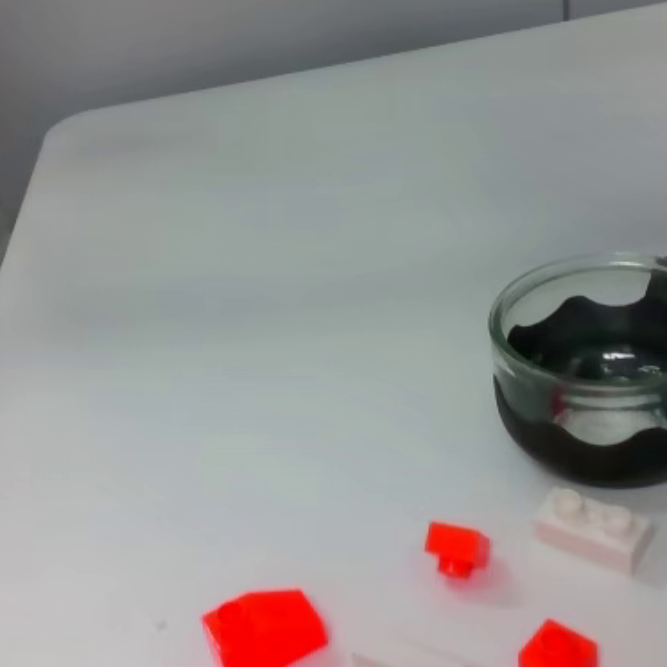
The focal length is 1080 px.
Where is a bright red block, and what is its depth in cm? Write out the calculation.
Location: (259, 632)
Edges: (218, 655), (311, 604)
Size in pixels = √((311 - 218)² + (655 - 604)²) = 106 px
Real size ≈ 3.2 cm
Depth = focal length · real size / size in pixels = 1080 · 3.2 / 106 = 32.6 cm
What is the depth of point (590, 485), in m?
0.35
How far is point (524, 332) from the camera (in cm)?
36.9
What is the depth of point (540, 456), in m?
0.35
